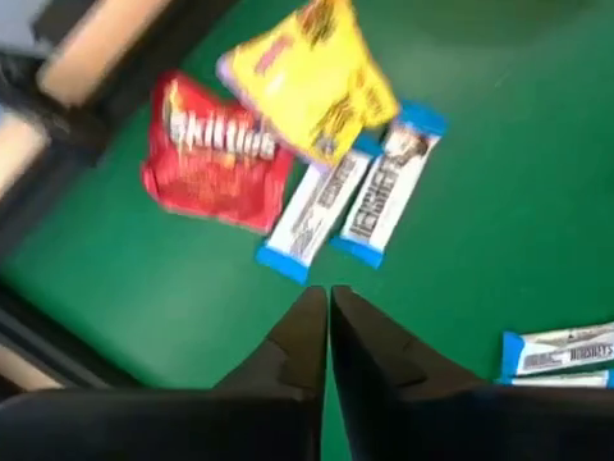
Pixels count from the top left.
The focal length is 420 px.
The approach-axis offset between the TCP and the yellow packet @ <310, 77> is 0.123 m.
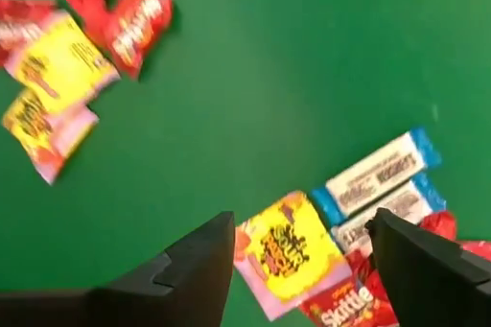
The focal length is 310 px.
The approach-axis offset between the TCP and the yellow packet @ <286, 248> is 0.114 m.
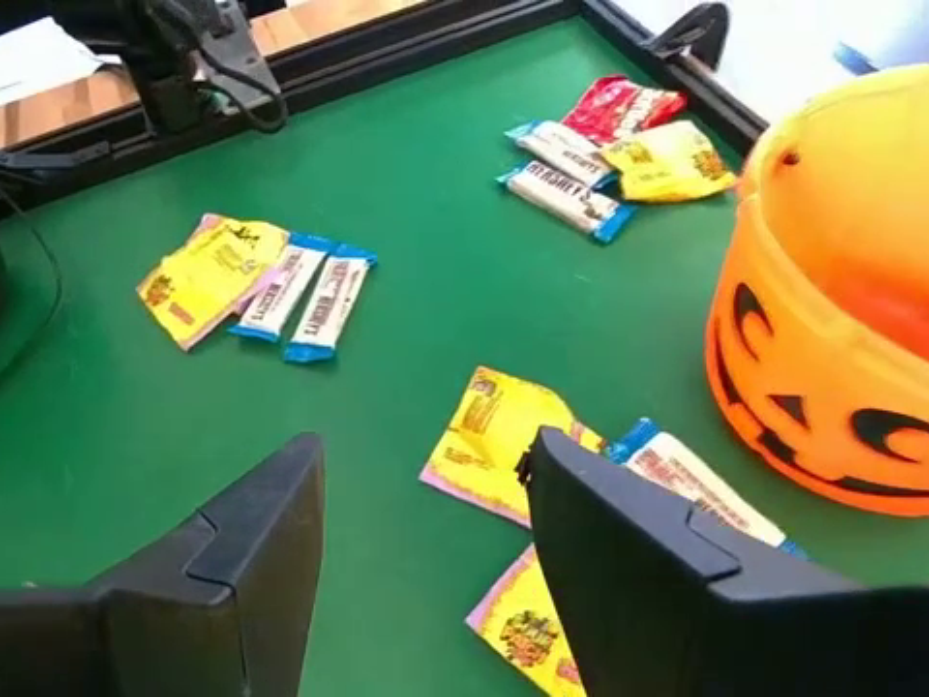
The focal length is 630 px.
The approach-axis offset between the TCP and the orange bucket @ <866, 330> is 0.096 m.
